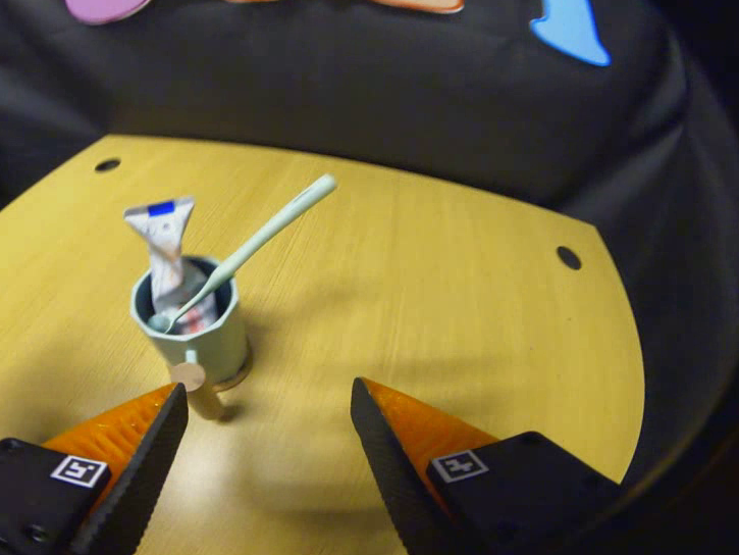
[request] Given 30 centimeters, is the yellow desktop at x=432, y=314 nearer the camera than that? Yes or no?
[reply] No.
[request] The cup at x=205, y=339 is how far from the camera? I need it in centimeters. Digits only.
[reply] 18.9
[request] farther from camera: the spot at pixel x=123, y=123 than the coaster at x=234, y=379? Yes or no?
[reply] Yes.
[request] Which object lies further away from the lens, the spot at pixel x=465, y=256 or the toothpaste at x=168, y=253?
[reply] spot at pixel x=465, y=256
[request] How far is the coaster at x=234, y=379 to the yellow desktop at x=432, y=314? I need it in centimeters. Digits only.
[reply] 22.5
